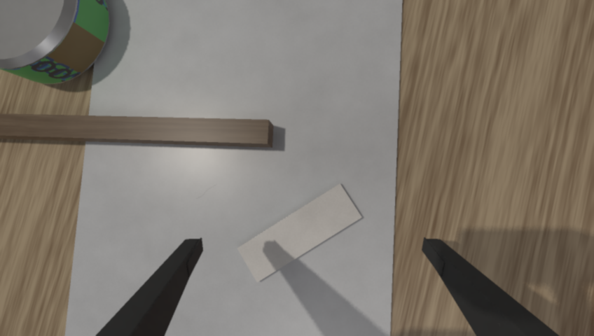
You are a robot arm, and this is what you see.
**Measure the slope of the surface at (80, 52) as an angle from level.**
90°

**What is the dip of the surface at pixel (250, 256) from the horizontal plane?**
0°

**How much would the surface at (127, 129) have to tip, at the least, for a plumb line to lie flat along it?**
90°

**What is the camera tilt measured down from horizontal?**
83°

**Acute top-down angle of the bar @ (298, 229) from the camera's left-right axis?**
32°

